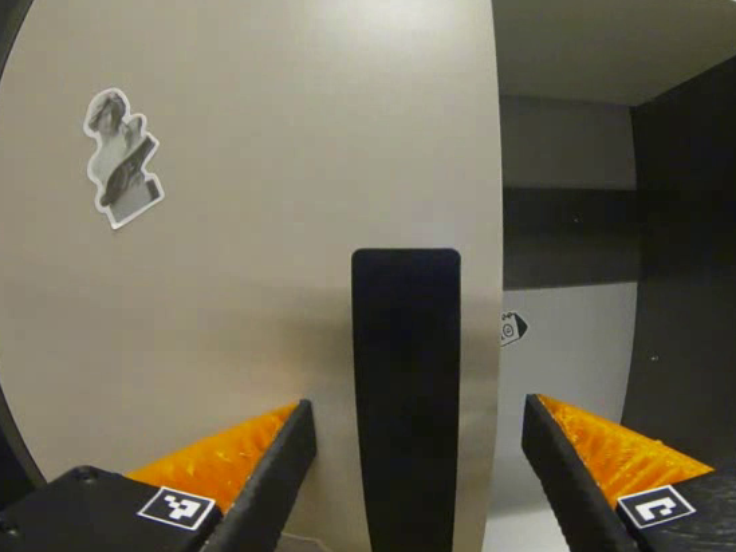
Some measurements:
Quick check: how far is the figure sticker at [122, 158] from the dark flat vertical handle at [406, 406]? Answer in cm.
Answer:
14.5 cm
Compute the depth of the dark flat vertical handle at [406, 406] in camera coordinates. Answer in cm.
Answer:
11.9 cm
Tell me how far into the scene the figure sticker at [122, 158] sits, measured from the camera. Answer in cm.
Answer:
14.5 cm
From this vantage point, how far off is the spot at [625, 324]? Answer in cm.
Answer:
41.9 cm
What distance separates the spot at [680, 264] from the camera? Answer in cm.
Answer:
32.8 cm
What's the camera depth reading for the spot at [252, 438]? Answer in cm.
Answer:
12.8 cm
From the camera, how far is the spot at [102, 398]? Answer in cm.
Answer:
15.7 cm
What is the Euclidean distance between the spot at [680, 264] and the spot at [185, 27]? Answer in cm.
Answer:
43.3 cm
